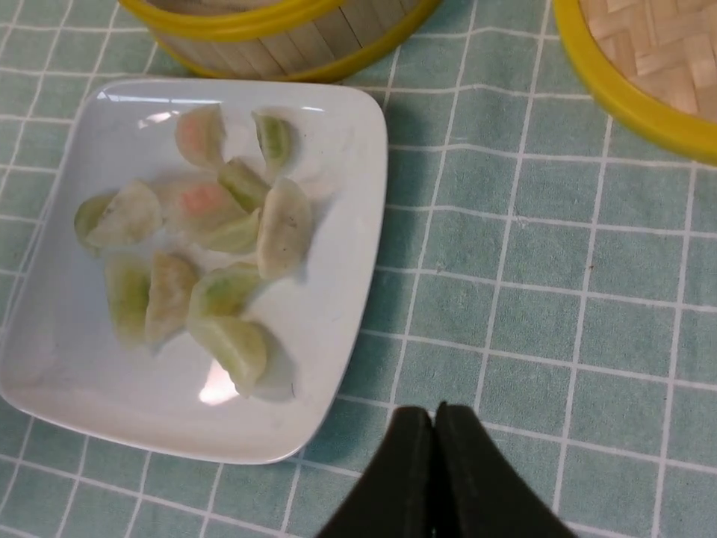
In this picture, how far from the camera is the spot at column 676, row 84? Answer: Approximately 0.359 m.
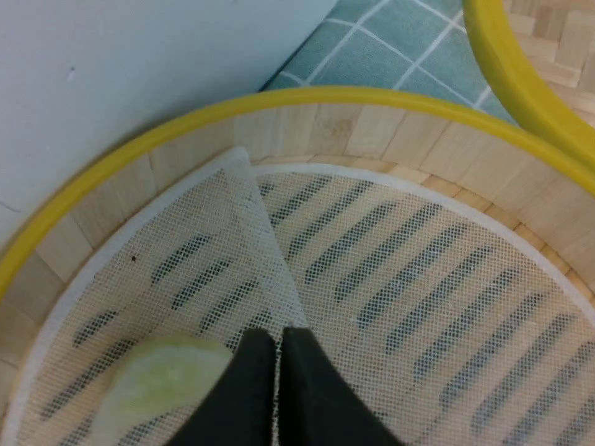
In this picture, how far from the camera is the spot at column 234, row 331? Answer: Approximately 0.220 m.
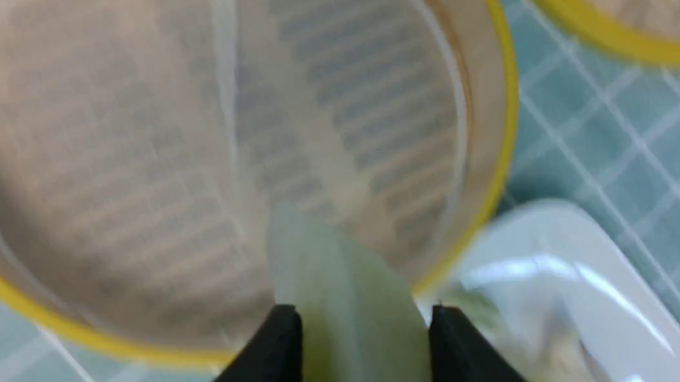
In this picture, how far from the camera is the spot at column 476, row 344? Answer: Approximately 0.097 m.
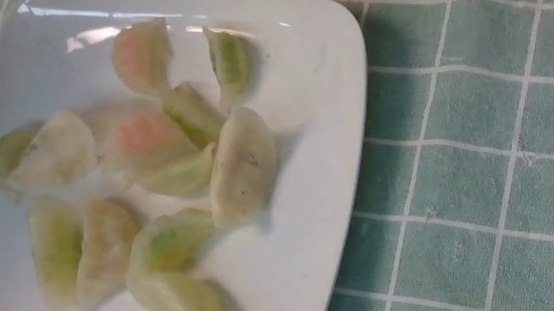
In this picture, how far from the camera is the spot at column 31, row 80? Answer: Approximately 0.512 m.
